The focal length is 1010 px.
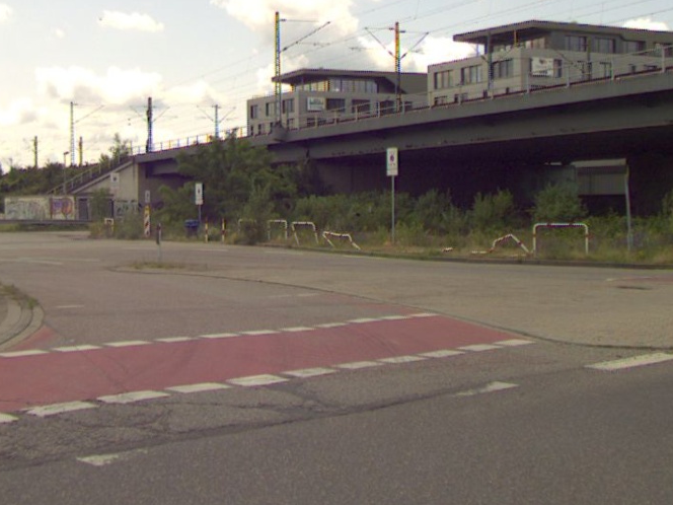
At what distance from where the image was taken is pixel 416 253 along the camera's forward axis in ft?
111

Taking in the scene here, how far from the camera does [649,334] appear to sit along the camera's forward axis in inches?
498

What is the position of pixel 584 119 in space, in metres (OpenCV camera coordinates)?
(11.16, -6.07, 50.41)

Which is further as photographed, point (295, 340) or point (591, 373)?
point (295, 340)

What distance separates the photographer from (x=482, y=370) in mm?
9389

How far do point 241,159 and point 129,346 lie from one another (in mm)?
45969

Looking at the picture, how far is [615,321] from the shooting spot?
14043mm

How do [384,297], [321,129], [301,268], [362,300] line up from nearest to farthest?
[362,300], [384,297], [301,268], [321,129]

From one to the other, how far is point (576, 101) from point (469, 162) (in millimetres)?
31940

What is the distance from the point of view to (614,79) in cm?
4557

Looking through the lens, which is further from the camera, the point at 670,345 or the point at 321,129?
the point at 321,129

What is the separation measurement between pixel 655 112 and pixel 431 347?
126 ft

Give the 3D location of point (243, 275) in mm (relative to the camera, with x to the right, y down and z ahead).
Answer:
(-2178, 519, 23600)

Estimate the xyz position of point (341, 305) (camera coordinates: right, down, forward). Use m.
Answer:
(0.00, 0.79, 16.09)

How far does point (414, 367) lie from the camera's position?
9495 mm

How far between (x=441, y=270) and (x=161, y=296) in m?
11.3

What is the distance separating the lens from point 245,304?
15.6 meters

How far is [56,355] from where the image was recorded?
9.37 meters

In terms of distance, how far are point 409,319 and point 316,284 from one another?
692cm

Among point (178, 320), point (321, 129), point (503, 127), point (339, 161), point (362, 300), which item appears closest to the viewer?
point (178, 320)

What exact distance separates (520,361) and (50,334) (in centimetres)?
497

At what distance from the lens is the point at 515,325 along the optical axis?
13.7 metres

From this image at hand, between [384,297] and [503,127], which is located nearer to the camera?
[384,297]
